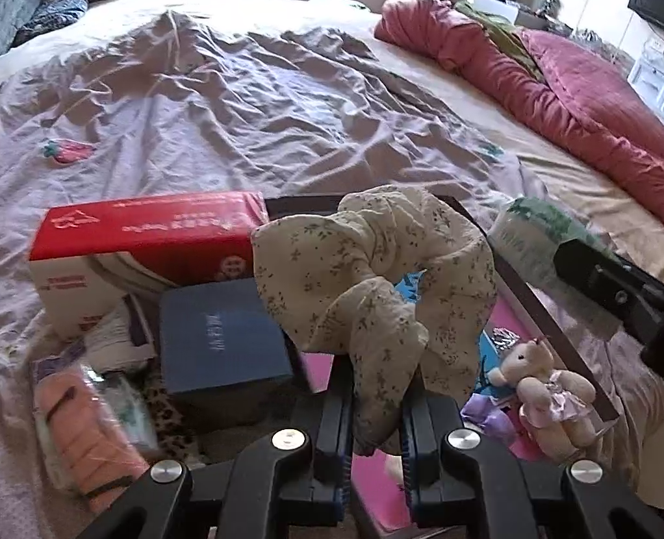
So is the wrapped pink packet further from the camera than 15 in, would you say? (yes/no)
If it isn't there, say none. no
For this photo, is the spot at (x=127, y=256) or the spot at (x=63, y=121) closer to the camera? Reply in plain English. It's the spot at (x=127, y=256).
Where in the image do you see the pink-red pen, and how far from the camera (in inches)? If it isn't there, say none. none
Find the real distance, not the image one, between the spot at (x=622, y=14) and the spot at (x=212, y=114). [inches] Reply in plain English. The distance is about 107.7 in.
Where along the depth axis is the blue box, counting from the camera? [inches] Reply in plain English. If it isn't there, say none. The depth is 8.9 in.
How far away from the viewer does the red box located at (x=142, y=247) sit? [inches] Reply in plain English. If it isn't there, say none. Roughly 9.3 in.
